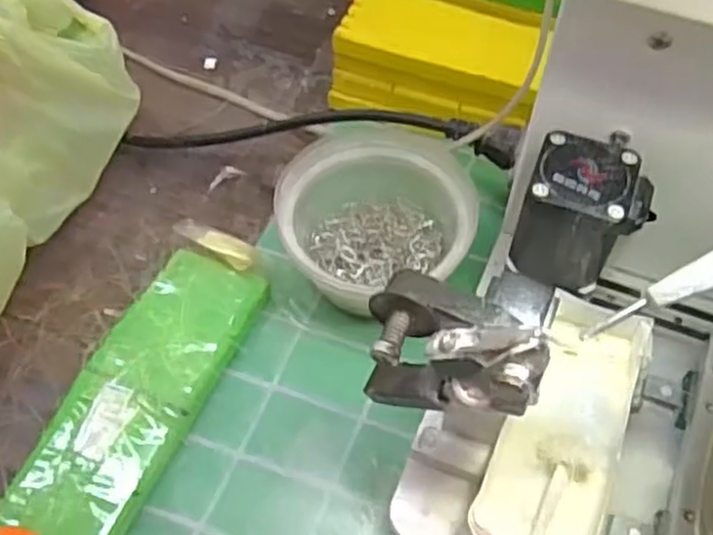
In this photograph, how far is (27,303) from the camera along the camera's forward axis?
1.318 ft

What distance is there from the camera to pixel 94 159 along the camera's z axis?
1.413 ft

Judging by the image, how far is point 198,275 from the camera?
1.306 feet

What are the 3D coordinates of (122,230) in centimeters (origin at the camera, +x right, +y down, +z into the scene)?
(-13.0, -2.0, 43.0)

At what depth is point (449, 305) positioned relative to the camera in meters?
0.246

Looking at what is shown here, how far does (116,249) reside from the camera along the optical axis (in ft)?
1.382

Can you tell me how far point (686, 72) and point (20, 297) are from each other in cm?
33.5

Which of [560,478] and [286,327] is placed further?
[286,327]

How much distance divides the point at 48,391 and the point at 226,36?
0.274m

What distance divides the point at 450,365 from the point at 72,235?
0.271 m

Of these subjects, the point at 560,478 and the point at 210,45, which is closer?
the point at 560,478

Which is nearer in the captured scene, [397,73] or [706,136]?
[706,136]

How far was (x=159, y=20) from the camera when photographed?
0.534m

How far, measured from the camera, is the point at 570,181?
0.310m

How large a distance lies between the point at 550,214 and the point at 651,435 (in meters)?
0.118

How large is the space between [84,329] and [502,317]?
237mm

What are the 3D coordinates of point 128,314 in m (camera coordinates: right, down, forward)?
(-0.115, 0.025, 0.386)

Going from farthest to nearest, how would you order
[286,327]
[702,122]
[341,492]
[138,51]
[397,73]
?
[138,51], [397,73], [286,327], [341,492], [702,122]

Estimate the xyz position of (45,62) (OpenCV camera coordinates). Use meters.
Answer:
(-0.153, -0.100, 0.387)

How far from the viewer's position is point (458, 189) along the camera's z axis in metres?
0.387

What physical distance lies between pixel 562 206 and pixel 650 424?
117 mm

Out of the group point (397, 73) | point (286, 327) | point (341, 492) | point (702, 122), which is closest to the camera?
point (702, 122)

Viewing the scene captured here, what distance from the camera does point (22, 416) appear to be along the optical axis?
36.7cm
